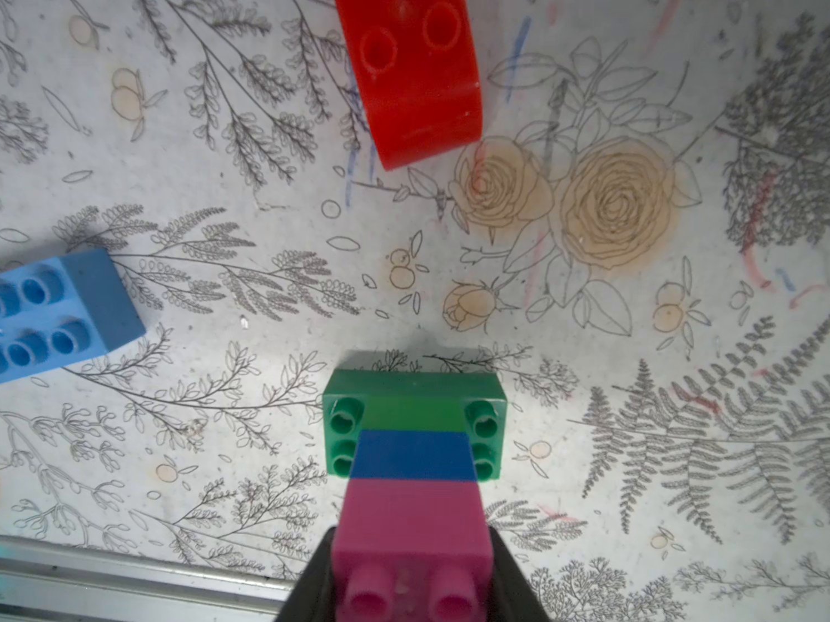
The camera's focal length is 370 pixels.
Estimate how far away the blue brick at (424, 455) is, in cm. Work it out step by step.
Real size ≈ 3.0 cm
Edges: (355, 453), (473, 457)
Size in pixels = √((473 - 355)² + (457 - 453)²) = 118 px
Depth = focal length · real size / size in pixels = 370 · 3.0 / 118 = 9.4 cm
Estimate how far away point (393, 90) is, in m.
0.098
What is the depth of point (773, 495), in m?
0.160
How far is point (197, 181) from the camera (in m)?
0.125
